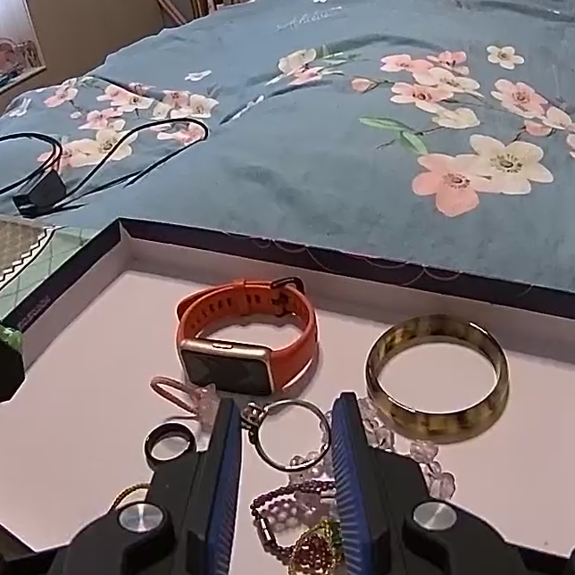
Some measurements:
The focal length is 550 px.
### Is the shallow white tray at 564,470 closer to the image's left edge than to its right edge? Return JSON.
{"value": "no"}

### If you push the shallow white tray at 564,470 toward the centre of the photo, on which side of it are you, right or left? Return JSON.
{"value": "right"}

